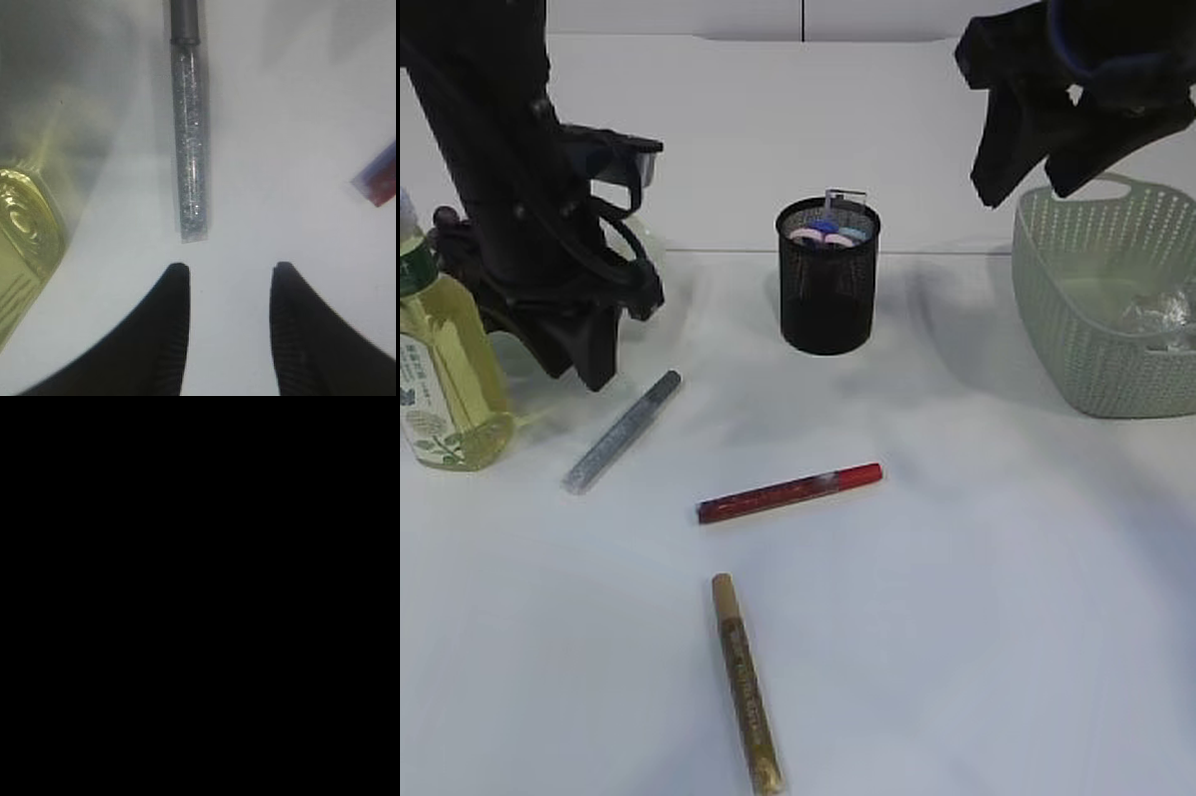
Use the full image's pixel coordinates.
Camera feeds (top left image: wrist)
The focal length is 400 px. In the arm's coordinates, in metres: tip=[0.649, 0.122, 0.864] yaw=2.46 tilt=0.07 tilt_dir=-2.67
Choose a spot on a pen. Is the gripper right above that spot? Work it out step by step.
Pen: pixel (188, 148)
Going straight down, the gripper lands at: (223, 191)
Gap right in the image ≈ -0.017 m
Gap up in the image ≈ 0.022 m
Image right, in the arm's axes = (cos(yaw), sin(yaw)) = (cos(2.46), sin(2.46)) = (-0.777, 0.630)
Image up, in the arm's axes = (-sin(yaw), cos(yaw)) = (-0.630, -0.777)
Move = gap right × image right + gap up × image up = -0.017 × (-0.777, 0.630) + 0.022 × (-0.630, -0.777) = (-0.001, -0.028) m
Target = tip + move = (0.649, 0.122) + (-0.001, -0.028) = (0.648, 0.094) m
Length of the move = √((-0.001)² + (-0.028)²) = 0.028 m
Lined up (within 0.02 m)? 0.028 ≥ 0.02, so no
